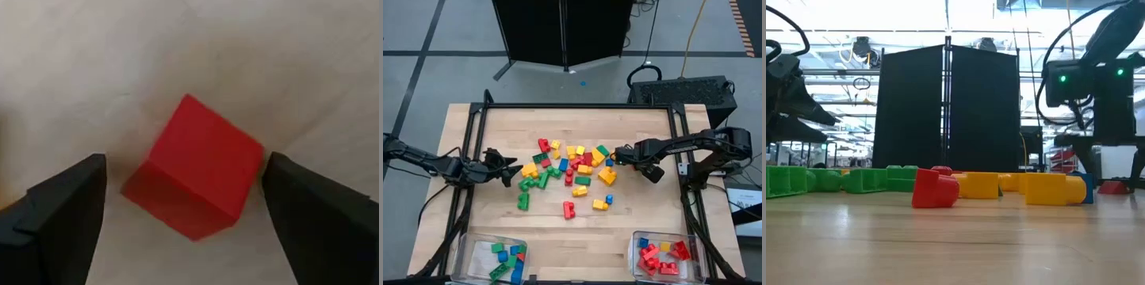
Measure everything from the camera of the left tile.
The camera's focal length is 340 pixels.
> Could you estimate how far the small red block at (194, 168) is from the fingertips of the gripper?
0.6 in.
